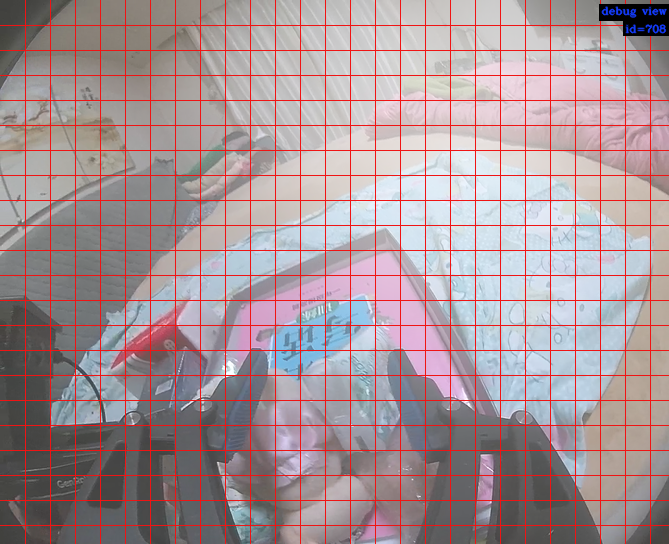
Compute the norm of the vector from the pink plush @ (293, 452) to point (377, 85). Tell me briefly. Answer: Going straight from the pink plush @ (293, 452) to point (377, 85) covers 10.2 feet.
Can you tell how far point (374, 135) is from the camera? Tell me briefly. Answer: The distance between the lens and point (374, 135) is 3.1 feet.
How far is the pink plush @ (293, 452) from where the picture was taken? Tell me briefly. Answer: The camera is separated from the pink plush @ (293, 452) by 0.3 feet.
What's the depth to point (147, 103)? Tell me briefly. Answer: The estimated depth of point (147, 103) from the camera is 5.5 feet.
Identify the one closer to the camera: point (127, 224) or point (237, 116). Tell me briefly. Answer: Between point (127, 224) and point (237, 116), the lens is nearest to point (127, 224).
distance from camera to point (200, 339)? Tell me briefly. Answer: Along the camera's viewing axis, point (200, 339) is 0.8 feet out.
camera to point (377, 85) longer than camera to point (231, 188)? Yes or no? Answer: yes
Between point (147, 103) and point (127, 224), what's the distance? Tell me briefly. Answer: From point (147, 103) to point (127, 224) it is 6.4 feet.
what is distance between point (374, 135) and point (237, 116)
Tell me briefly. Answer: In the real scene, point (374, 135) and point (237, 116) are separated by 6.5 feet, point to point.
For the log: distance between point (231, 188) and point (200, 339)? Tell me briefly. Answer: Point (231, 188) and point (200, 339) sit about 5.9 feet from each other.
